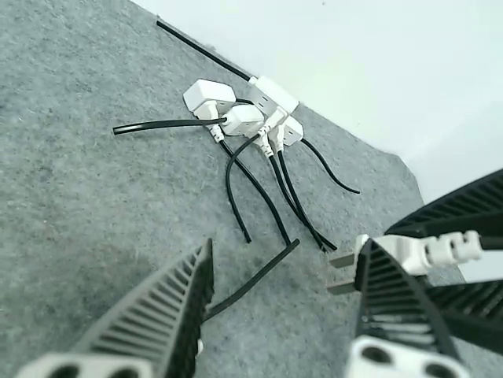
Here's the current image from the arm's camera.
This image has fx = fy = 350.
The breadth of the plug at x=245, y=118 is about 1.3 inches.
